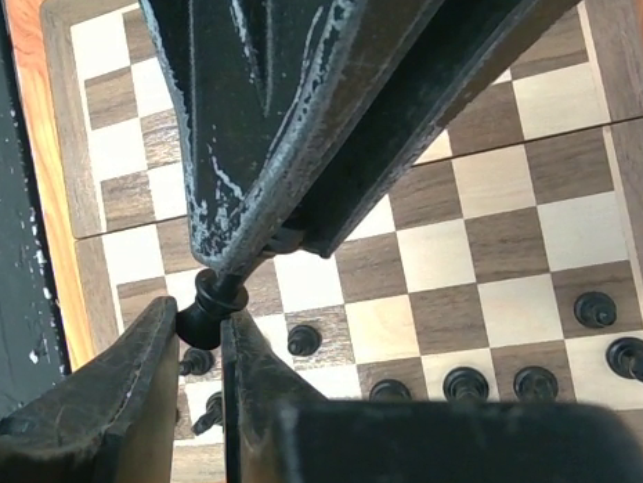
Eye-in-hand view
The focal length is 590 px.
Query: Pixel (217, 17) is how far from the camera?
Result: 0.097 m
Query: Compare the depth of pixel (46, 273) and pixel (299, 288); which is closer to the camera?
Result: pixel (299, 288)
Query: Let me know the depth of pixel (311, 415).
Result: 0.035 m
